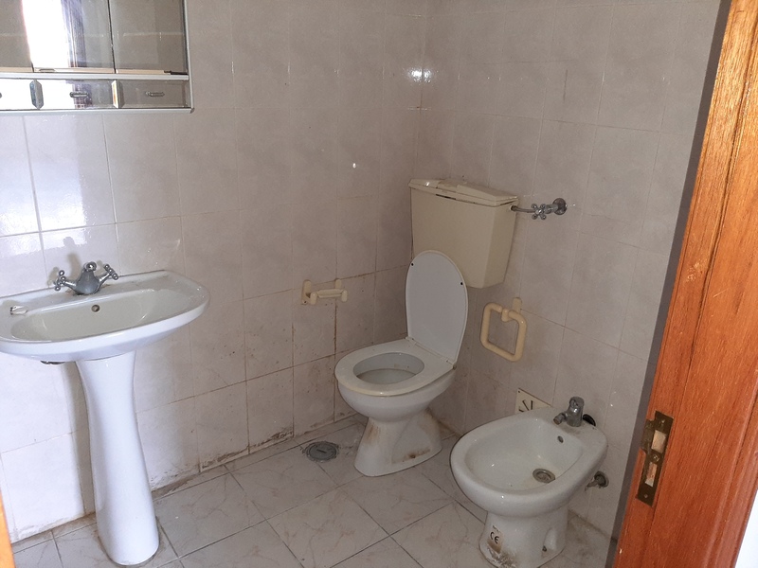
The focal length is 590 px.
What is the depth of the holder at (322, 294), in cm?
232.4
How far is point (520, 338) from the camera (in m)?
2.13
